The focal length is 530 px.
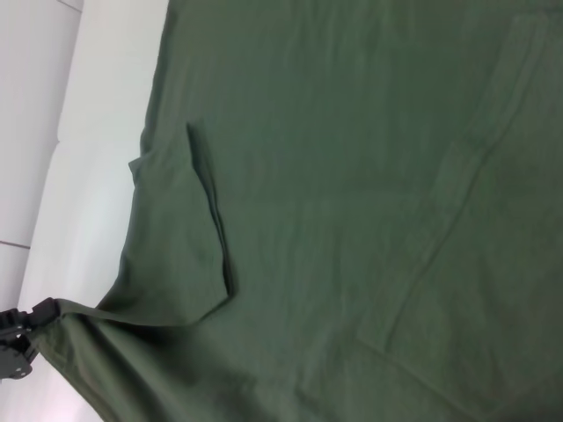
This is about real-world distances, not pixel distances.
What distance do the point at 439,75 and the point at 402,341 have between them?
145mm

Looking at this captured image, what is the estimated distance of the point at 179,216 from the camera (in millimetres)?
461

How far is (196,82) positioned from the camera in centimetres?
50.6

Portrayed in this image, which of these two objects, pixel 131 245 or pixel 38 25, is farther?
pixel 38 25

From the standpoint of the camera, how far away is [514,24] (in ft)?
0.875

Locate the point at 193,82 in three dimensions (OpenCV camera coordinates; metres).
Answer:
(-0.090, -0.125, 0.512)

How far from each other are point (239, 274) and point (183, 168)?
0.450 feet

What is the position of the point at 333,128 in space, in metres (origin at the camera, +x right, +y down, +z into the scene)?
(0.030, -0.054, 0.346)

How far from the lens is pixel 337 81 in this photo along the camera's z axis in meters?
0.355

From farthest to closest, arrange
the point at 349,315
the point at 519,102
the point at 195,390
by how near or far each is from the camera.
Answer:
the point at 195,390
the point at 349,315
the point at 519,102

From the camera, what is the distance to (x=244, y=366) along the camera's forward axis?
14.08 inches

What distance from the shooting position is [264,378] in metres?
0.340

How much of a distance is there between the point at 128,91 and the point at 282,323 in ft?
1.343

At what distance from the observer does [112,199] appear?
60.0cm

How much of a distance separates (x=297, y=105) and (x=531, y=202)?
0.190m

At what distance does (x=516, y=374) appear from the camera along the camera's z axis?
0.737 ft

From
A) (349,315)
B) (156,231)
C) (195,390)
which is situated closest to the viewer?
(349,315)

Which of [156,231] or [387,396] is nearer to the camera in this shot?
[387,396]

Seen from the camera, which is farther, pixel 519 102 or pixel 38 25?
pixel 38 25

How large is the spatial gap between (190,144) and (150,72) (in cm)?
17.1

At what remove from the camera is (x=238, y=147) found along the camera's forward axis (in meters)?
0.425

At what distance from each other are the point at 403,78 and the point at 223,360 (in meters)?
0.223

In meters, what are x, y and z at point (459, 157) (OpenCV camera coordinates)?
(0.087, -0.028, 0.270)
